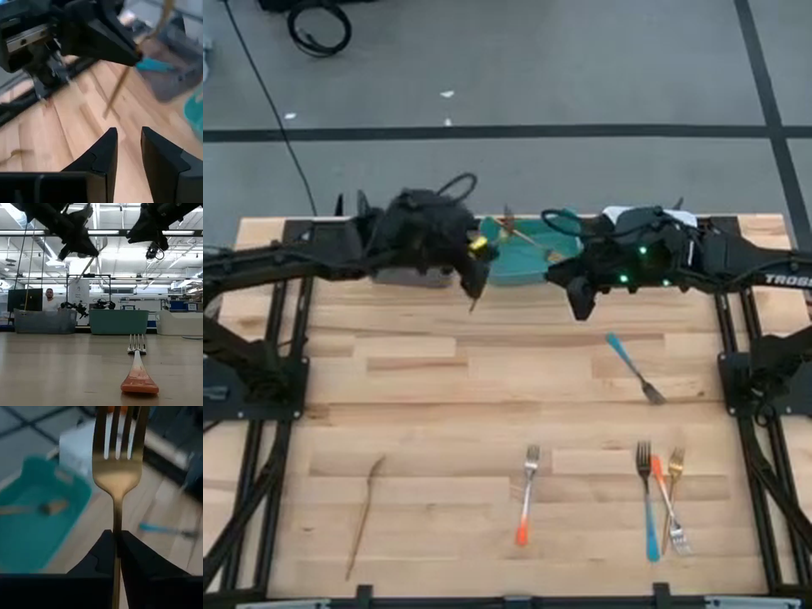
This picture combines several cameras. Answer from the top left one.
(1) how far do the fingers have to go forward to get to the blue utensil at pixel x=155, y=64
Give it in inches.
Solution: 16.4 in.
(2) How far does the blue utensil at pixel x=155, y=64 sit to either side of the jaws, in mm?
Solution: That's 103 mm to the right.
